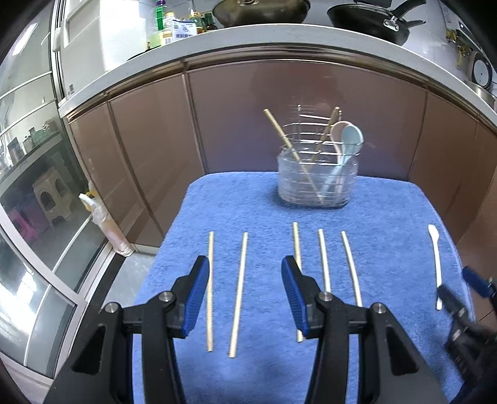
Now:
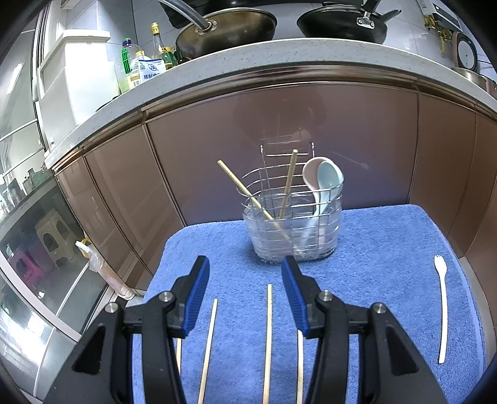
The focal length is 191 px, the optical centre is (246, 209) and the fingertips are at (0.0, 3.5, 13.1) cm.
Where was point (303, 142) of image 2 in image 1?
[322, 112]
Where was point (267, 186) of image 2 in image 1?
[298, 139]
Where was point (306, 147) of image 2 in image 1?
[327, 115]
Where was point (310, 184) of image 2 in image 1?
[335, 141]
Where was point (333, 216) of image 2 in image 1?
[352, 169]
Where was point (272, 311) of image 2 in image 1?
[299, 243]
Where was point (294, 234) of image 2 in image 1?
[319, 179]
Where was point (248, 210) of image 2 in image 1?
[284, 153]
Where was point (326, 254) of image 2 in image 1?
[341, 204]
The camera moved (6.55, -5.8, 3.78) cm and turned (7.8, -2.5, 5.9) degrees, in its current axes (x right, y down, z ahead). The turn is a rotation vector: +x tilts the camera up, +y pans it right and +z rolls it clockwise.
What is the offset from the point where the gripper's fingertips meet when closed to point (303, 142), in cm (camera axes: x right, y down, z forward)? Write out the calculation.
Same point in image 1: (322, 112)
Lens distortion: too large to triangulate
Depth by eye ≈ 31.9 cm
Right of the camera ≈ 10.3 cm
Down from the camera ≈ -12.0 cm
From the fingertips = (right, down, depth) - fingertips = (10.3, -12.0, 31.9) - (0.0, 3.5, 13.1) = (10.3, -15.5, 18.8) cm
Is that point where the fingertips would close? no
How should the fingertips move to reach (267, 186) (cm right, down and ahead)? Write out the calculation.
Same point in image 1: (298, 139)
Lens distortion: too large to triangulate
Depth by eye ≈ 38.1 cm
Right of the camera ≈ 4.4 cm
Down from the camera ≈ -4.6 cm
From the fingertips = (right, down, depth) - fingertips = (4.4, -4.6, 38.1) - (0.0, 3.5, 13.1) = (4.4, -8.1, 25.0) cm
Is that point where the fingertips would close? no
